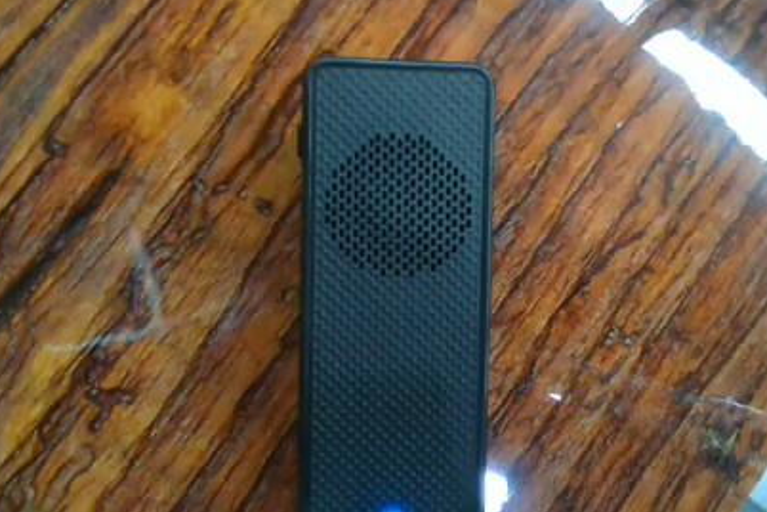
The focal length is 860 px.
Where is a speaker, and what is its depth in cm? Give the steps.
Location: (397, 115)
Endpoints: (304, 305), (489, 305)
Span in the image = 489 - 304 = 185 px
True span ≈ 5.5 cm
Depth = focal length × true span / span in the image = 860 × 5.5 / 185 = 25.6 cm
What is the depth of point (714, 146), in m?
0.33
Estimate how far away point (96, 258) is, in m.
0.30
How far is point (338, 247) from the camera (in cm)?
25.5
